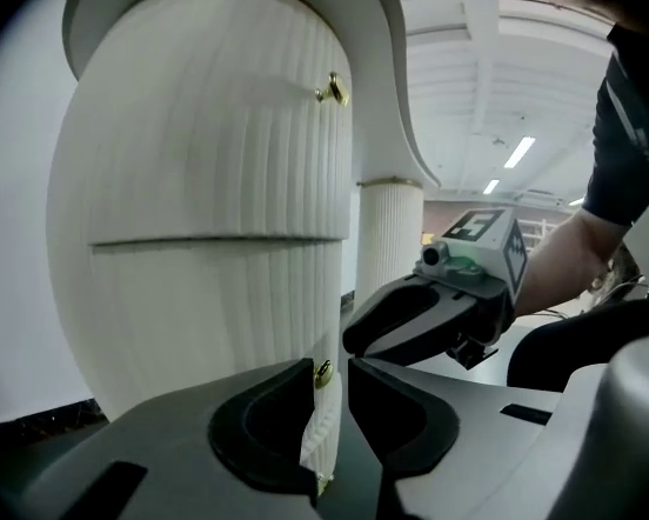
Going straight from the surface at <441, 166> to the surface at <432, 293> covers 528.4 cm.
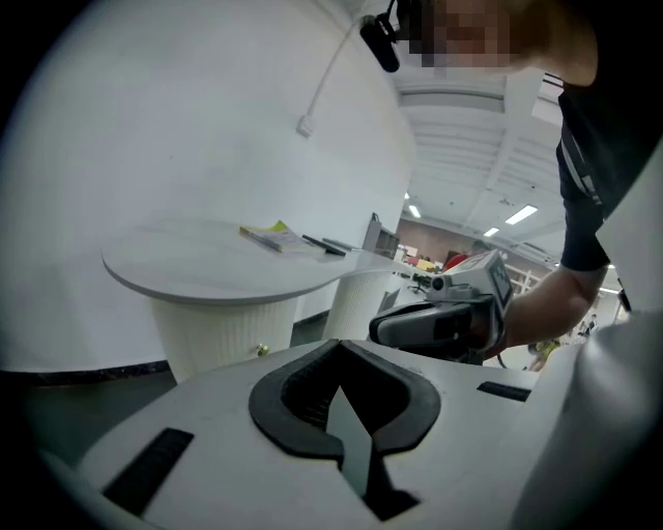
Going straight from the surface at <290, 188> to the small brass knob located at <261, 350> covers 76.4 cm.
